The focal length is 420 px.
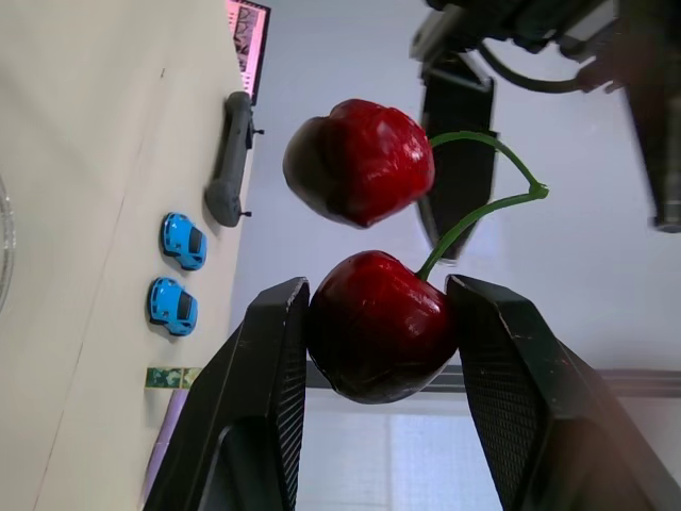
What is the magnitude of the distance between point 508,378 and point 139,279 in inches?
14.83

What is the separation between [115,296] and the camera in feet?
1.102

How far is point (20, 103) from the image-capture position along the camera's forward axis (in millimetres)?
229

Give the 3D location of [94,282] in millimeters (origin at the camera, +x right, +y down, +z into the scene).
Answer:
(-180, 19, 303)

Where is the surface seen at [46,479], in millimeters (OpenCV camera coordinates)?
(-182, 138, 256)

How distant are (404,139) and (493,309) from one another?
4.0cm

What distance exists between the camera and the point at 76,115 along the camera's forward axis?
276 mm

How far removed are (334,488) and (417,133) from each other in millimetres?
768

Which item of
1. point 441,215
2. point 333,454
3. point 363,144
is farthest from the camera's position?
point 333,454

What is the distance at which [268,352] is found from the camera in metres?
0.066

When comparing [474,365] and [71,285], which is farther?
[71,285]

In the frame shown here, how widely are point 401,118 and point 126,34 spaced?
1.130ft

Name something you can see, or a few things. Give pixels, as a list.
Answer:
- shared green stem [476,215]

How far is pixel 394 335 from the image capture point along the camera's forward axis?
0.086 metres

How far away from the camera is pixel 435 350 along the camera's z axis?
0.288 feet

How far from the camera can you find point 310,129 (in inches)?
3.65

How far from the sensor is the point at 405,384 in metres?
0.090

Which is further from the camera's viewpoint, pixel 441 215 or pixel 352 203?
pixel 441 215
